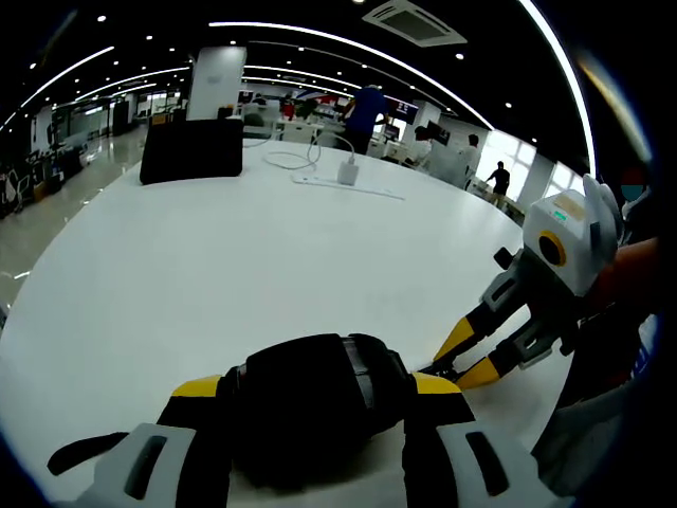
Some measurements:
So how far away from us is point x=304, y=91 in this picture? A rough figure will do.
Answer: Around 495 cm.
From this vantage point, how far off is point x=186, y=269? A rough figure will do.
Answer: That's 20 cm.
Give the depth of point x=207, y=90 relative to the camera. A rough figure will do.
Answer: Close to 338 cm.
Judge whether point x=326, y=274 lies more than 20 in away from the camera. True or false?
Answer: False.
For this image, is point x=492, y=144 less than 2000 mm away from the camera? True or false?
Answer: False.
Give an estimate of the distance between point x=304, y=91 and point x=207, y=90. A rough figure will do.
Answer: Around 276 cm, point to point.
